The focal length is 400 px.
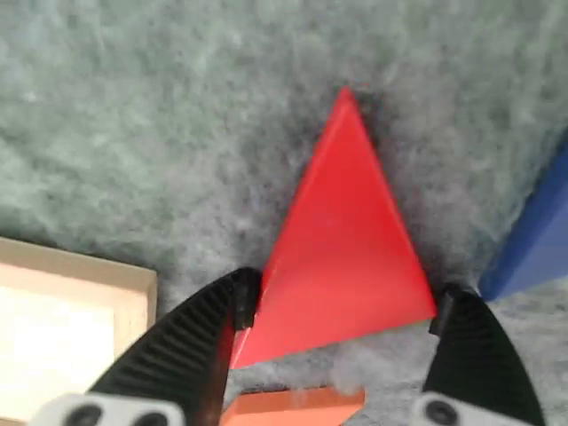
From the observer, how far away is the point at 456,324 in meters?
0.097

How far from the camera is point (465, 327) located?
0.096 meters

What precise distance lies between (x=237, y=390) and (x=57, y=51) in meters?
0.126

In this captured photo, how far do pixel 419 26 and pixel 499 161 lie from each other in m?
0.035

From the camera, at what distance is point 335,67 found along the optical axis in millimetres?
79

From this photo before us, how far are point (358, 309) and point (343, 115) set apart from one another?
2.21 inches

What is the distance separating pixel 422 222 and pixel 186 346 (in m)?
0.063

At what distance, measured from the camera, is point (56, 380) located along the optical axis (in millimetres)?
153

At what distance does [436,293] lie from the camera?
11.2cm

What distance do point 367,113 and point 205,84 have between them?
3.4 cm

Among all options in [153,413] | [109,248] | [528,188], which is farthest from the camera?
[109,248]

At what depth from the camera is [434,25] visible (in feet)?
0.240

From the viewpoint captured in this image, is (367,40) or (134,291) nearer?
(367,40)

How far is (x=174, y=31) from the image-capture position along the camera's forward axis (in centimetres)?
7.7

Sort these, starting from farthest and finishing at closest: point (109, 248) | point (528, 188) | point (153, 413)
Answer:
point (109, 248), point (528, 188), point (153, 413)

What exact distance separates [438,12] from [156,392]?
0.286ft

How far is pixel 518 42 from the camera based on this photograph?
0.073 meters

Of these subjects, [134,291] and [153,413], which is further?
[134,291]

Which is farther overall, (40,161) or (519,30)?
(40,161)

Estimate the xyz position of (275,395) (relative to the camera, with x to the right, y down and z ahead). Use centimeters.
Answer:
(-0.1, 6.8, 14.8)

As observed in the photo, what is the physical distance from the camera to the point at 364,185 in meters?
0.087

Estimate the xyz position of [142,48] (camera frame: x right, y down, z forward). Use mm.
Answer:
(-27, -31, 79)

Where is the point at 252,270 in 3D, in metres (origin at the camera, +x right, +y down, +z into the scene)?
(-0.007, 0.017, 0.112)
